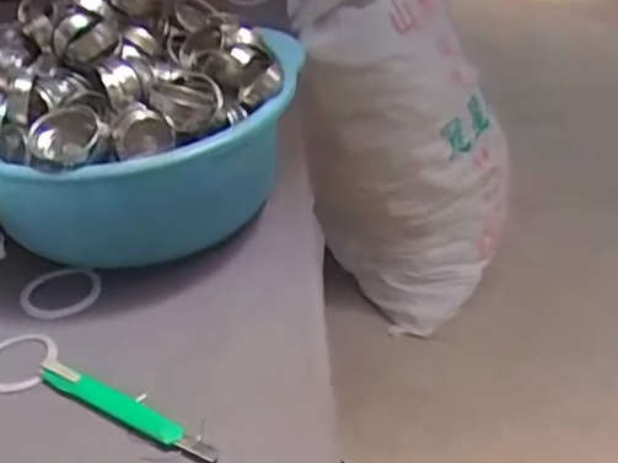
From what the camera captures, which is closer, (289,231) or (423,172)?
(289,231)

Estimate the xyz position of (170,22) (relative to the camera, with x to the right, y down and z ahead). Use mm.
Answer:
(-121, -183, 678)

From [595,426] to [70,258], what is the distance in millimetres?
1016

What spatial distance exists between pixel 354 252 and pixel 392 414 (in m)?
0.355

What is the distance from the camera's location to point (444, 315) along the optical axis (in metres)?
1.525

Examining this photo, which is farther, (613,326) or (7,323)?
(613,326)

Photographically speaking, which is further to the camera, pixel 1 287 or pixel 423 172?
pixel 423 172

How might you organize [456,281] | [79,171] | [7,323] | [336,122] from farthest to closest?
[456,281]
[336,122]
[7,323]
[79,171]

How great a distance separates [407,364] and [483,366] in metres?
0.152

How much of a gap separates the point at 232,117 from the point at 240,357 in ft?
0.587

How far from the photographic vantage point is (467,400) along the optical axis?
133.2 cm

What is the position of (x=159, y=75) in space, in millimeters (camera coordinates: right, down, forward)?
(-111, -116, 572)

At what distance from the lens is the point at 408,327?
58.91 inches

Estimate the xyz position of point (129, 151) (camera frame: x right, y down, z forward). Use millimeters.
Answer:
(-120, -53, 516)

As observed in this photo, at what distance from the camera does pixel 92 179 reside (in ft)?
1.639

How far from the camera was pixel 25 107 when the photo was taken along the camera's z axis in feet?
1.817

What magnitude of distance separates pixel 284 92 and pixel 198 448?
28.0 centimetres

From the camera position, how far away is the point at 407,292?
152.6cm

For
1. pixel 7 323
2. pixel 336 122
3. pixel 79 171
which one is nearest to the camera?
pixel 79 171

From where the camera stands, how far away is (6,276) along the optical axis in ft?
1.951

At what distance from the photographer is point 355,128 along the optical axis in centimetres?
128.6

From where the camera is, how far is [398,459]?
4.019 feet

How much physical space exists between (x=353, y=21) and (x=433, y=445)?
72.5cm
